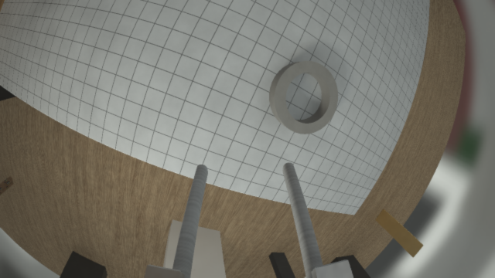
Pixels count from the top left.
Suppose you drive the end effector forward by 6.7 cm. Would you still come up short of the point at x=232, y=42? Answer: yep
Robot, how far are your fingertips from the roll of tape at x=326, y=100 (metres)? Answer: about 0.191 m
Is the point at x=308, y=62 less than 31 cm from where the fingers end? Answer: yep
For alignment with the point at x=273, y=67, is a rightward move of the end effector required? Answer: yep
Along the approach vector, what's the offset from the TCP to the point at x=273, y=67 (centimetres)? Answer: about 14.8 cm
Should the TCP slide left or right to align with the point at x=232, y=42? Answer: left
